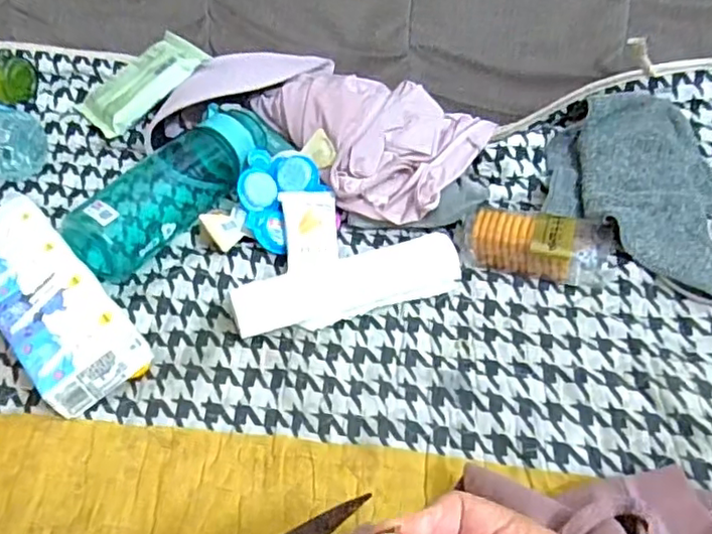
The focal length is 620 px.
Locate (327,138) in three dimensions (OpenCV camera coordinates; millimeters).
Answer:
(-27, -123, 595)

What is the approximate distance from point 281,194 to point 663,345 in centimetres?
34.1

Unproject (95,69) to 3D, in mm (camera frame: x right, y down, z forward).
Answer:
(-296, -224, 701)

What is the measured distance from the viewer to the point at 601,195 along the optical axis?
567mm

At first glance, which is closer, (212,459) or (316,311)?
(212,459)

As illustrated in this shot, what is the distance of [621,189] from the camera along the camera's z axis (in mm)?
574

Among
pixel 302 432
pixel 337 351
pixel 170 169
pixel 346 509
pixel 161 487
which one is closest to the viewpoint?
pixel 346 509

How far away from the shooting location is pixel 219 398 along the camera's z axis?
457mm

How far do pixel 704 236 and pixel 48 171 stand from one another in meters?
0.611

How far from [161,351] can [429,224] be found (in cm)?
25.8

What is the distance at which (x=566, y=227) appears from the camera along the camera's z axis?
529 millimetres

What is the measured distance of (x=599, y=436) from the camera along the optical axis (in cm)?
43.6

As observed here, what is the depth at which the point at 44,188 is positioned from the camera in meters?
0.600

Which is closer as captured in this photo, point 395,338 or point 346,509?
point 346,509

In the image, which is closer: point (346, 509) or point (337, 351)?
point (346, 509)

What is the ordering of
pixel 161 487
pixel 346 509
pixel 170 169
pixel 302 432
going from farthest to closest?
pixel 170 169
pixel 302 432
pixel 161 487
pixel 346 509

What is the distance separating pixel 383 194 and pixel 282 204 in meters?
0.094

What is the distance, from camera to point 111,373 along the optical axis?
1.430 feet

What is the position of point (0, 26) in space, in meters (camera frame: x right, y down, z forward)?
(-0.408, -0.275, 0.708)

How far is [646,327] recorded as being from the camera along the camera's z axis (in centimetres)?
49.9

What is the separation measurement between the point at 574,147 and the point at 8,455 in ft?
1.851

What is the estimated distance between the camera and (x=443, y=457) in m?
0.432

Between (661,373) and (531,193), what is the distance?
0.712 feet
